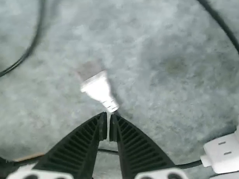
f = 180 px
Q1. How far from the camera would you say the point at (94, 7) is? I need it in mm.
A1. Around 131 millimeters.

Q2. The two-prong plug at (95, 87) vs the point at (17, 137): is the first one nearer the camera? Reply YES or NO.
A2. YES.

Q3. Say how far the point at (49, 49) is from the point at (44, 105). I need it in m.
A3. Around 0.061 meters.

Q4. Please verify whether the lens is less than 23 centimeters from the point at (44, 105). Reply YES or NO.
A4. YES.

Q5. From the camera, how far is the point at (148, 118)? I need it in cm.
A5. Around 17.7 centimeters.

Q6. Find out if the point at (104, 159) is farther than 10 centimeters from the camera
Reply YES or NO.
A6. YES.

